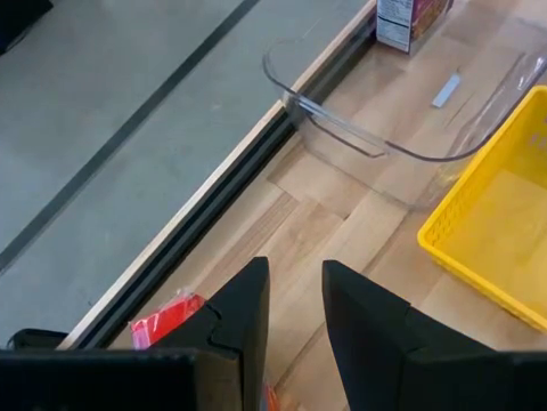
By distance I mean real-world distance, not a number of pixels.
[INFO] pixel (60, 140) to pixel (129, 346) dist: 1.62 metres
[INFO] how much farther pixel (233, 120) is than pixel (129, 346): 1.12 metres
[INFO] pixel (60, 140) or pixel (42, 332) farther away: pixel (60, 140)
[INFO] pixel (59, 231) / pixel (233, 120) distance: 0.82 metres
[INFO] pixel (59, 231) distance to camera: 1.44 metres
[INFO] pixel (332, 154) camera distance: 0.35 metres
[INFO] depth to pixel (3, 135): 1.76 metres
